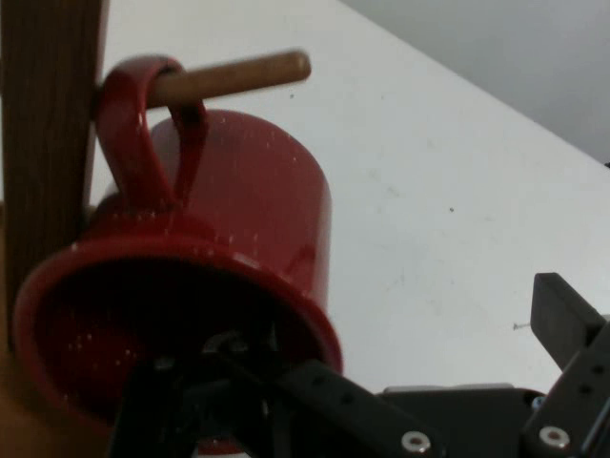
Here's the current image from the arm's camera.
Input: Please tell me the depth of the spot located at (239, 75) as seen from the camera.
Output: It's about 161mm away.
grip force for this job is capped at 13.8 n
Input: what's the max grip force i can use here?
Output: the grip force is capped at 13.8 n.
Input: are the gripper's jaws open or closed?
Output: the jaws look open, with a wide gap between them.
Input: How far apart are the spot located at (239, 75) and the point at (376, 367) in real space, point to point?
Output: It's about 195mm.
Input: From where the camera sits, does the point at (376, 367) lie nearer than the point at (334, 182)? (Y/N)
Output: Y.
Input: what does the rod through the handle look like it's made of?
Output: brown wood
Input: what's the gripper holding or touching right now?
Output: it doesn't look like it's gripping anything, but one finger is at the mouth of the red mug.
